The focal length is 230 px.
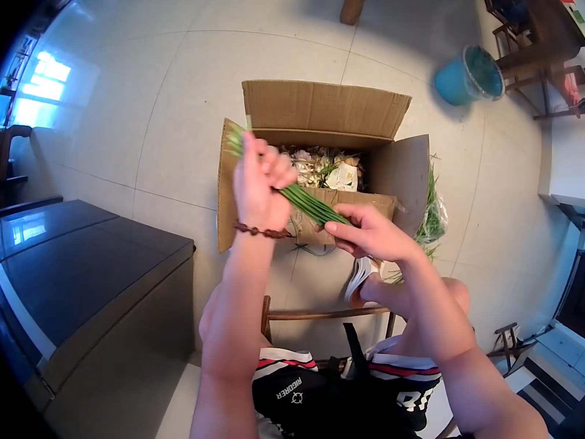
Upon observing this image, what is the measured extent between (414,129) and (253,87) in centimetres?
73.6

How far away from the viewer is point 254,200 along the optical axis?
10.79 inches

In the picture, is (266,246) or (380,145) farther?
(380,145)

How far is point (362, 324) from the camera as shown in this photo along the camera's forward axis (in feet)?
3.33

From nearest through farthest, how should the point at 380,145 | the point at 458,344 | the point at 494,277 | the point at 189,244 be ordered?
the point at 458,344 < the point at 380,145 < the point at 189,244 < the point at 494,277

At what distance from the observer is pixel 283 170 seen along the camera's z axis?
0.29m

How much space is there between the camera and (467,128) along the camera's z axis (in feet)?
2.56

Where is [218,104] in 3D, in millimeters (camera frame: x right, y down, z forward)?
(-309, -455, 785)

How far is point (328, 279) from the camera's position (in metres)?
0.91

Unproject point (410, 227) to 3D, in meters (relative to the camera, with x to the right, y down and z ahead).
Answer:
(0.257, 0.019, 0.444)

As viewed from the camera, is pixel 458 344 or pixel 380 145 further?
pixel 380 145

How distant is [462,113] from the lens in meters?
0.77

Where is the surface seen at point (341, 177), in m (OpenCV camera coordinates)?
(0.140, -0.121, 0.629)

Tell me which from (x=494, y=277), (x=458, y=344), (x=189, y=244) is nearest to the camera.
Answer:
(x=458, y=344)

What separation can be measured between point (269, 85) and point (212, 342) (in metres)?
0.46

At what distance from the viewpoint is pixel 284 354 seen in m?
0.41

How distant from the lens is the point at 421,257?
28.0 cm

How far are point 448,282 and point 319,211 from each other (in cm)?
32.0

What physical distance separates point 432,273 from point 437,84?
0.95 meters

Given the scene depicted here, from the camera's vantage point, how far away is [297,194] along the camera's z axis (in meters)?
0.30

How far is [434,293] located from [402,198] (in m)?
0.26

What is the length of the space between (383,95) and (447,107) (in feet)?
2.22
